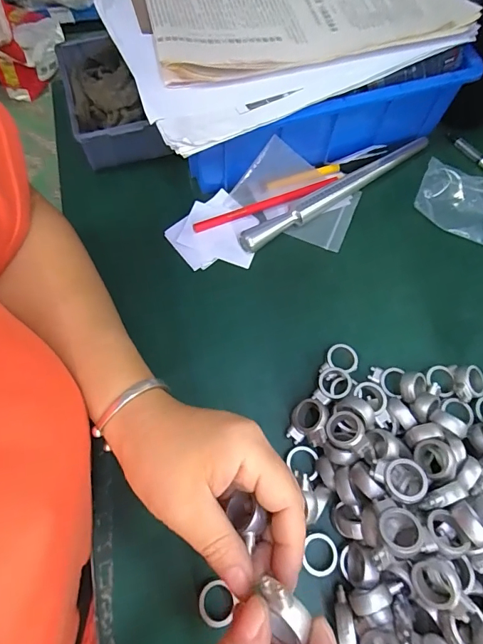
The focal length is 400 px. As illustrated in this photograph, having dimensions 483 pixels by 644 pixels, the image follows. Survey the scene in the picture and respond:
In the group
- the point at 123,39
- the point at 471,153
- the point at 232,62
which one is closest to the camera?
the point at 232,62

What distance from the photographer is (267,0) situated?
1.187ft

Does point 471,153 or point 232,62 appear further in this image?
point 471,153

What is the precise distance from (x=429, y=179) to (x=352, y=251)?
114mm

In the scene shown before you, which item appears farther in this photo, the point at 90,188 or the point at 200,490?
the point at 90,188

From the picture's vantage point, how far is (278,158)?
38.0 cm

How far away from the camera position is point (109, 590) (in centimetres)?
28.5

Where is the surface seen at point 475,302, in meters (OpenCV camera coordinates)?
(0.213, -0.019, 0.371)

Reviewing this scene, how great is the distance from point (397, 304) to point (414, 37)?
0.233m

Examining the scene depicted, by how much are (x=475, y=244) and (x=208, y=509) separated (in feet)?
1.141

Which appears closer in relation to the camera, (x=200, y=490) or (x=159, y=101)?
(x=200, y=490)

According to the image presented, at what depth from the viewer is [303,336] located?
1.159ft

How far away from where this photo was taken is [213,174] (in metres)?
0.403

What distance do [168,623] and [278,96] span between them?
0.406 metres

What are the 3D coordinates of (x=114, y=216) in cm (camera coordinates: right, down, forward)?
(-12.8, -10.7, 39.3)

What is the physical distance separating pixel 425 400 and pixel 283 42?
1.079 ft

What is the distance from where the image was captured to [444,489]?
0.276 meters

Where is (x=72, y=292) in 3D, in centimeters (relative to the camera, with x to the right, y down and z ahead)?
(-11.0, -2.0, 25.8)

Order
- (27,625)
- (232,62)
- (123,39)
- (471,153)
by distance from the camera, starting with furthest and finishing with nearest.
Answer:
1. (471,153)
2. (123,39)
3. (232,62)
4. (27,625)

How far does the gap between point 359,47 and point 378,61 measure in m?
0.021

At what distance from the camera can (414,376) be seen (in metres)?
0.326

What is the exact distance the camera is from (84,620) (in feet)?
1.009

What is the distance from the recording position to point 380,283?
1.251 ft
